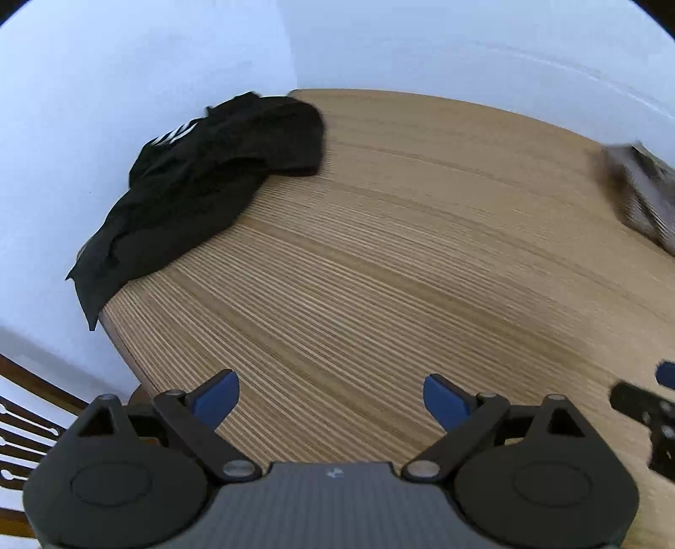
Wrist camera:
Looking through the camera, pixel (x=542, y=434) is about 60 mm away.
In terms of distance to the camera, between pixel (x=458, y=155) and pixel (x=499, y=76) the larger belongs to pixel (x=499, y=76).
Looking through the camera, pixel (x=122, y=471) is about 45 mm away.
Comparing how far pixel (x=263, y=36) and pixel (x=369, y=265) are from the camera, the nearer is pixel (x=369, y=265).
